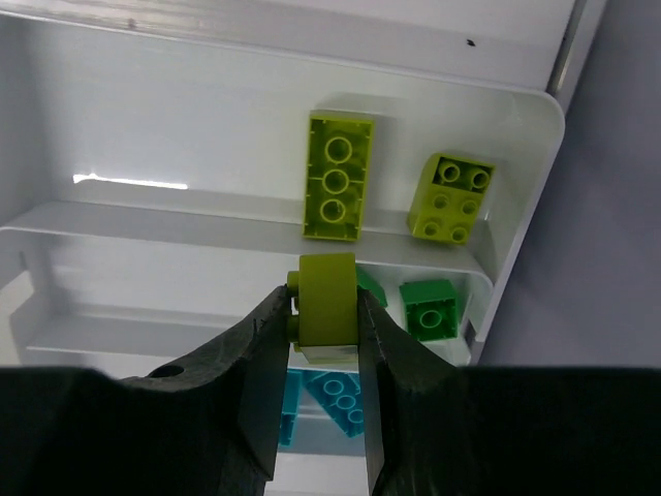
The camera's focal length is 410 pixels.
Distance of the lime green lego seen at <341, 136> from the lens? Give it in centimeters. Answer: Approx. 19.7 cm
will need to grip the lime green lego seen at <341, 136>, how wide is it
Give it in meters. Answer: Approx. 0.030 m
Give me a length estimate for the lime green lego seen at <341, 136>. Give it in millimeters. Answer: Approx. 65 mm
